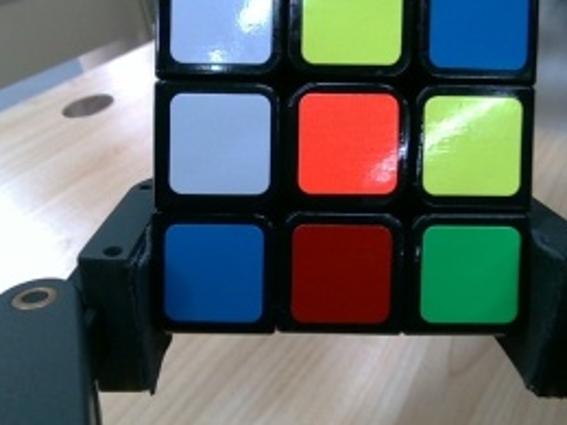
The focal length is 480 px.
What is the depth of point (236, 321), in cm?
7.6
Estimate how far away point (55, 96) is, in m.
0.483
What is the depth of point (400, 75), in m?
0.072
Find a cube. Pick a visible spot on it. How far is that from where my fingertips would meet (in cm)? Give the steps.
Where the fingertips would meet: pixel (314, 208), depth ~ 11.2 cm
Cube: pixel (343, 147), depth ~ 7.3 cm
Forward = object depth - fingertip depth = 7.3 - 11.2 = -3.9 cm
Right of the fingertips ~ 0.1 cm
Down from the fingertips ~ -1.0 cm
Distance = sqrt(forward**2 + right**2 + down**2) = sqrt((-3.9)**2 + 0.1**2 + (-1.0)**2) = 4.0 cm
